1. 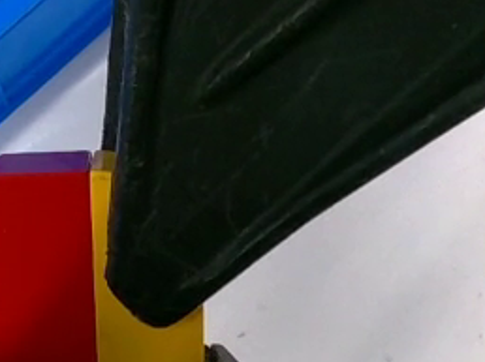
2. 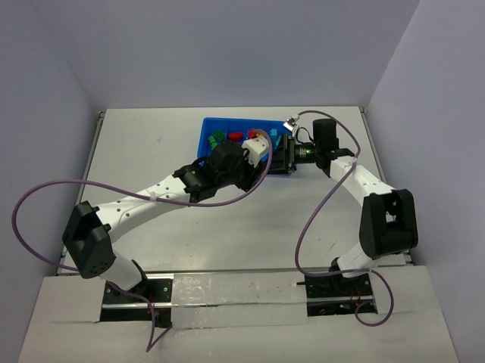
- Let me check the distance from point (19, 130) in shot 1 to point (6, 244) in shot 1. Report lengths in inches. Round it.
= 10
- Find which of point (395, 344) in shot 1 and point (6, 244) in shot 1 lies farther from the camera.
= point (395, 344) in shot 1
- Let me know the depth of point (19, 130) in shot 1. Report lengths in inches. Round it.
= 14
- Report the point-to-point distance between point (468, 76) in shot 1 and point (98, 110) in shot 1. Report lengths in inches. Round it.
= 11
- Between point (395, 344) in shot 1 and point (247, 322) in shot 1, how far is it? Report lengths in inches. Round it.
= 3
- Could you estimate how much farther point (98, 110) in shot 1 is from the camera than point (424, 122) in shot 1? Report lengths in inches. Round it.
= 10
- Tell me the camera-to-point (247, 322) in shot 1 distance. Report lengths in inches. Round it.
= 13
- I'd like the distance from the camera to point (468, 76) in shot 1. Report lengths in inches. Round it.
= 4
